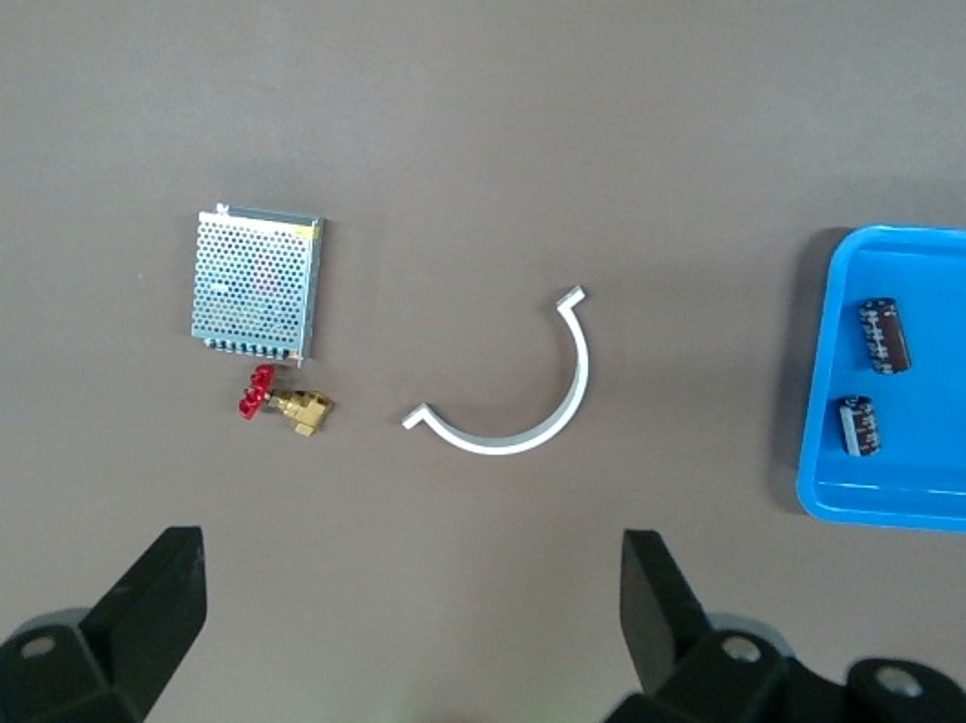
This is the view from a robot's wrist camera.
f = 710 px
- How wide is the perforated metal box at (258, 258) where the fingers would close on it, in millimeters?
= 104
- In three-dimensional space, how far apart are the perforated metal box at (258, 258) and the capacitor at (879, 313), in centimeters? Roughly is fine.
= 53
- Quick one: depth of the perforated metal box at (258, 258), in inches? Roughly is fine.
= 24
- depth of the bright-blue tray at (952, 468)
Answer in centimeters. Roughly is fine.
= 64
